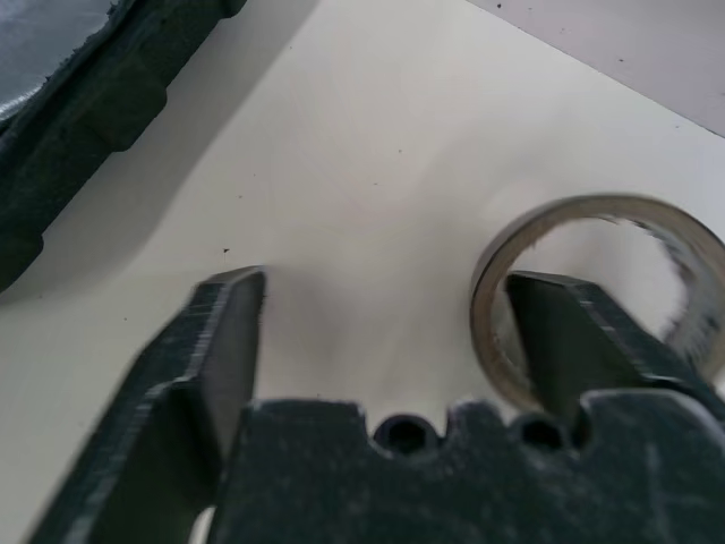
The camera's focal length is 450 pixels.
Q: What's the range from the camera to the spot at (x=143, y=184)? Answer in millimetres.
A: It's about 106 mm away.
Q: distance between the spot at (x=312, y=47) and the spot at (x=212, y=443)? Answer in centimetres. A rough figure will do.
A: About 10 cm, straight-line.
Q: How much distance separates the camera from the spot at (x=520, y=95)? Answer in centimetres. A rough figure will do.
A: Looks like 12 cm.
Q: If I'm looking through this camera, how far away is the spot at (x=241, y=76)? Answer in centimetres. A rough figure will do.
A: It's roughly 11 cm from the lens.
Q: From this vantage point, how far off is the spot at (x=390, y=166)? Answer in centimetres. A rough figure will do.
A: It's 11 cm away.
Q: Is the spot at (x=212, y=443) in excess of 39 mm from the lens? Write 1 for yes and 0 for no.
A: 1
